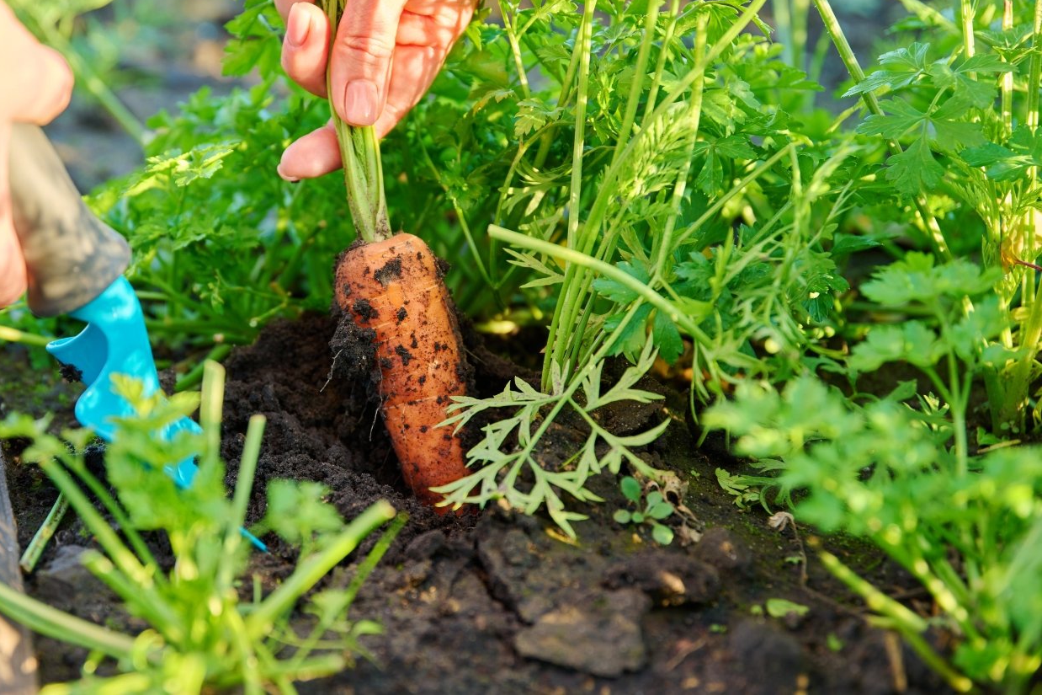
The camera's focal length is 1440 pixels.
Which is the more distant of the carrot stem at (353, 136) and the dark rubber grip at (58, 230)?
carrot stem
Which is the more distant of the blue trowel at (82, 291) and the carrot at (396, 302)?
carrot
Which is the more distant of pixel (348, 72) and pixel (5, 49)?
pixel (348, 72)
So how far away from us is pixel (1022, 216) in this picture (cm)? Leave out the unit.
59.5
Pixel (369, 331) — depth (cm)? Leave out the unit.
61.9
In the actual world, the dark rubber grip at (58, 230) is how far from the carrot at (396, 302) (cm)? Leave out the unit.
15.9
